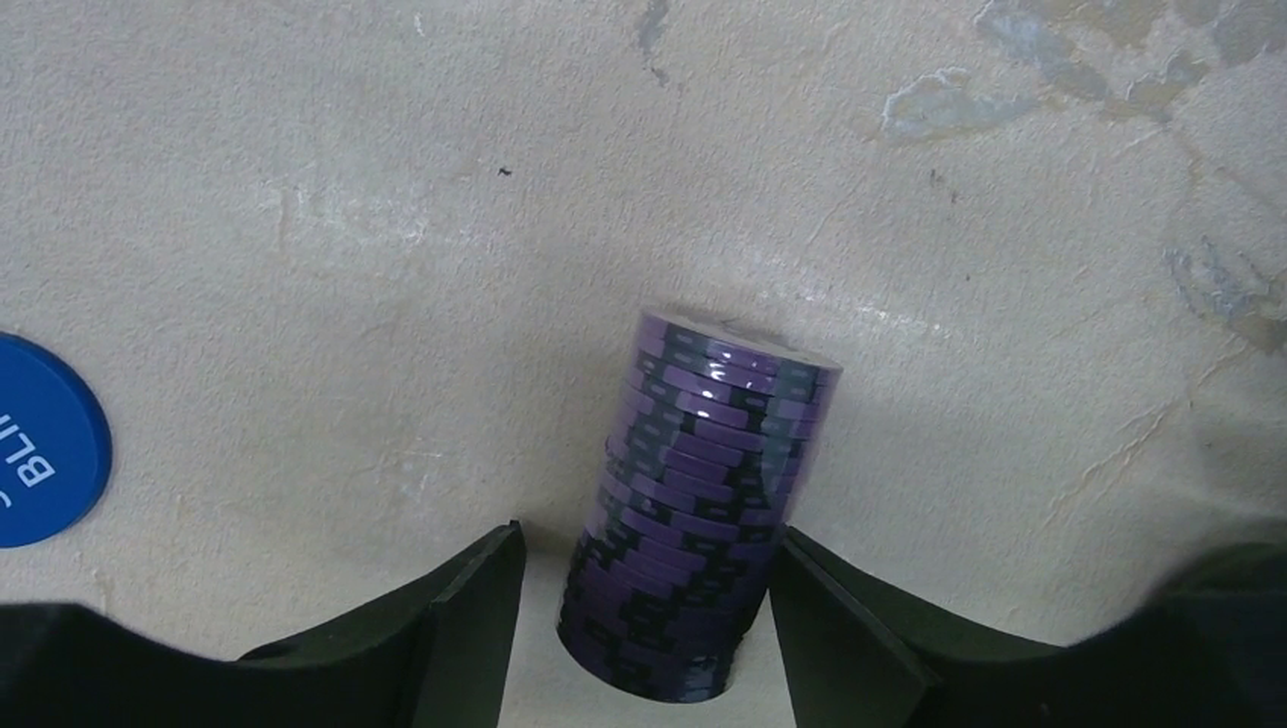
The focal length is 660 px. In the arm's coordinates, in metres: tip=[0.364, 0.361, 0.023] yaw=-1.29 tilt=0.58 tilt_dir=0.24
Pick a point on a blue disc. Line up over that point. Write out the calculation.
Blue disc: at (55, 436)
Where the gripper would land: (644, 534)
Offset right in the picture ≈ -0.128 m
Offset up in the picture ≈ 0.023 m
Picture right, in the arm's axes = (cos(yaw), sin(yaw)) = (cos(-1.29), sin(-1.29)) = (0.277, -0.961)
Picture up, in the arm's axes = (-sin(yaw), cos(yaw)) = (0.961, 0.277)
Move = offset right × picture right + offset up × picture up = -0.128 × (0.277, -0.961) + 0.023 × (0.961, 0.277) = (-0.013, 0.129) m
Goal = tip + move = (0.364, 0.361) + (-0.013, 0.129) = (0.351, 0.490) m
Length of the move = √((-0.013)² + 0.129²) = 0.130 m
Lined up before the move (within 0.02 m)? 0.130 ≥ 0.02, so no
